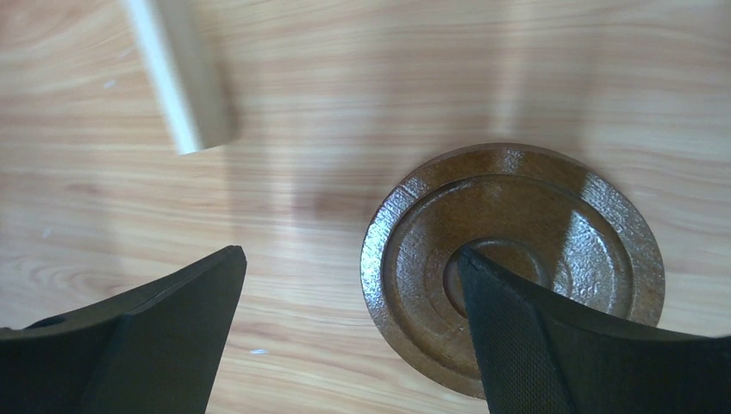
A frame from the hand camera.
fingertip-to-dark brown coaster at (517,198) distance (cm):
6.7
